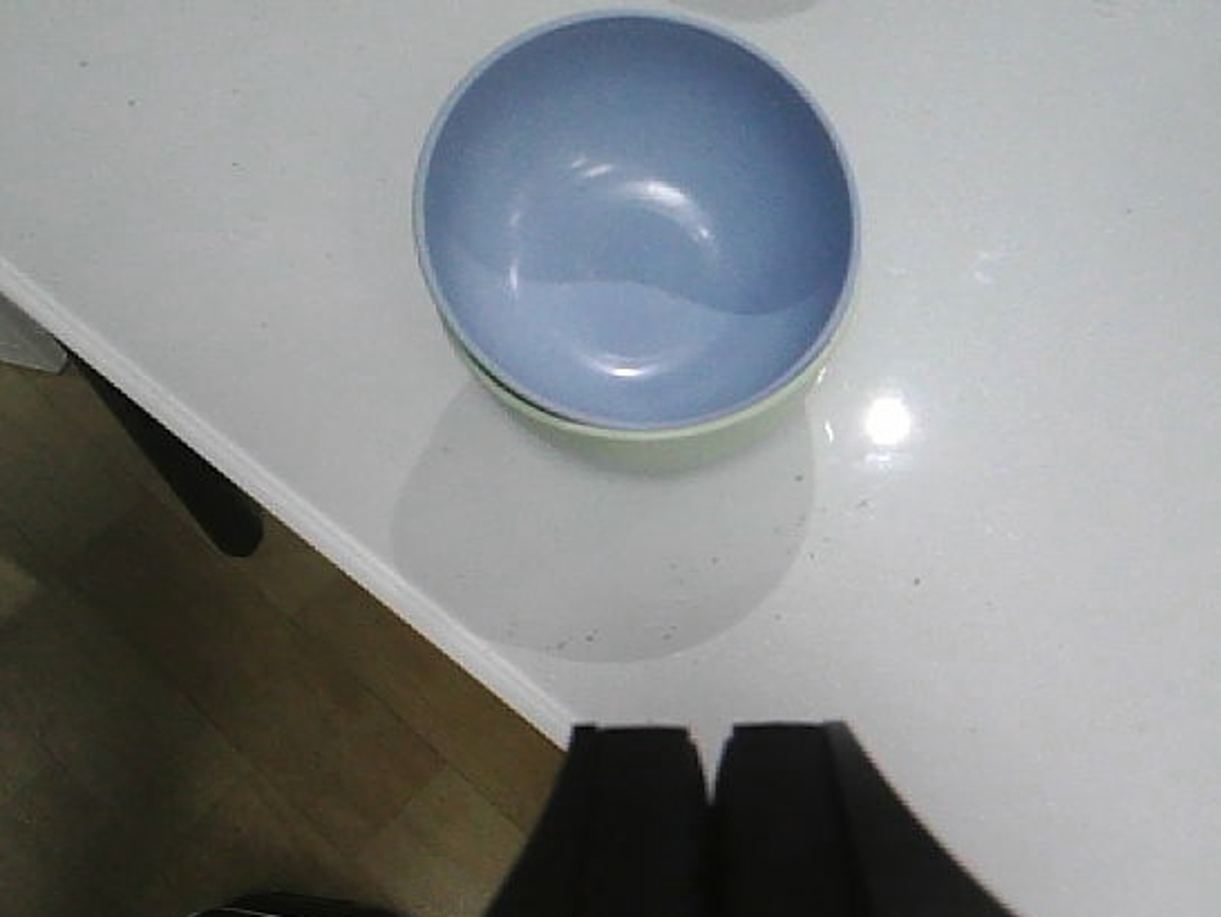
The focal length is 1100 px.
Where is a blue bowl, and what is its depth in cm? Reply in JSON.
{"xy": [636, 206], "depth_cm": 39.1}
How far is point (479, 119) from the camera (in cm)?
34.1
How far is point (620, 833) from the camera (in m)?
0.093
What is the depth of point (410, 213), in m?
0.431
